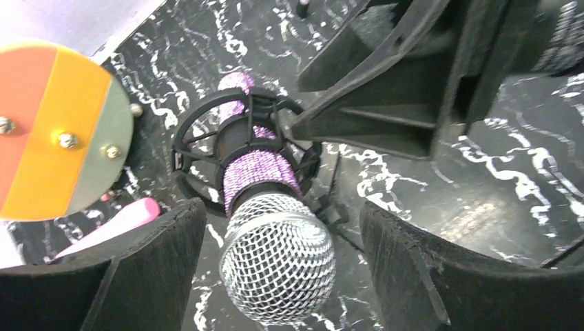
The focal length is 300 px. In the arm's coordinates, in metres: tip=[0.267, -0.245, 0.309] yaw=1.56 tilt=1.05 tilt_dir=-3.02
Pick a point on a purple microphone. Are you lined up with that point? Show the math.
Purple microphone: at (276, 263)
Spot straight below the gripper: (329, 210)
Gap right in the image ≈ 0.003 m
Gap up in the image ≈ -0.025 m
Image right, in the arm's axes = (cos(yaw), sin(yaw)) = (cos(1.56), sin(1.56)) = (0.011, 1.000)
Image up, in the arm's axes = (-sin(yaw), cos(yaw)) = (-1.000, 0.011)
Move = gap right × image right + gap up × image up = 0.003 × (0.011, 1.000) + (-0.025) × (-1.000, 0.011) = (0.025, 0.003) m
Goal = tip + move = (0.267, -0.245) + (0.025, 0.003) = (0.292, -0.242) m
Length of the move = √(0.025² + 0.003²) = 0.025 m
Lined up (within 0.02 m)? 0.025 ≥ 0.02, so no
